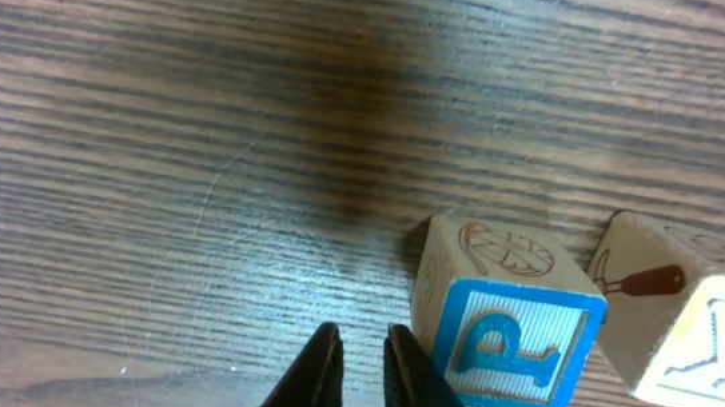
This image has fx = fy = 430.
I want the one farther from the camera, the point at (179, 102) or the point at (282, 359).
the point at (282, 359)
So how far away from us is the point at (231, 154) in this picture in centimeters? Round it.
10 cm
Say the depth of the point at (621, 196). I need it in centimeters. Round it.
10 cm
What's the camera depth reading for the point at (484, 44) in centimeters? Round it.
9 cm
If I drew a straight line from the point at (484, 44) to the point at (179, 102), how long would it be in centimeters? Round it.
7 cm
